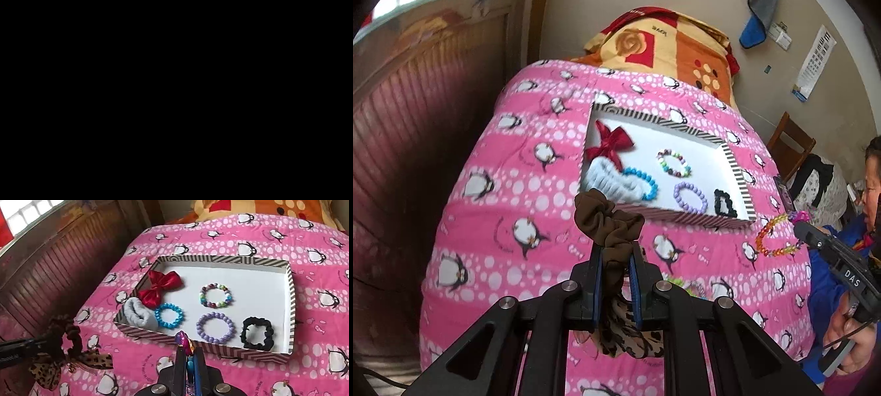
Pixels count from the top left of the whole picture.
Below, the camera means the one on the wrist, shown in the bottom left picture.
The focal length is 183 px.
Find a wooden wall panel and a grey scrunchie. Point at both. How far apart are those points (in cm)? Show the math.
Wooden wall panel: pixel (59, 261), depth: about 48.5 cm
Grey scrunchie: pixel (137, 315), depth: about 32.9 cm
Difference across the image: about 36.4 cm
Depth difference = 48.5 - 32.9 = 15.6 cm
Total distance = sqrt(difference across the image^2 + depth difference^2) = sqrt(36.4^2 + 15.6^2) = 39.6 cm
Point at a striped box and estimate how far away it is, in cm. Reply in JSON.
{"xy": [290, 303], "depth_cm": 29.2}
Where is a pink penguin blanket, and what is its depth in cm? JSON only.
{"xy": [331, 362], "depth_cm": 21.3}
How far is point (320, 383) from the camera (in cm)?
20.0
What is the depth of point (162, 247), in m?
0.548
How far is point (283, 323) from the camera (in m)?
0.288
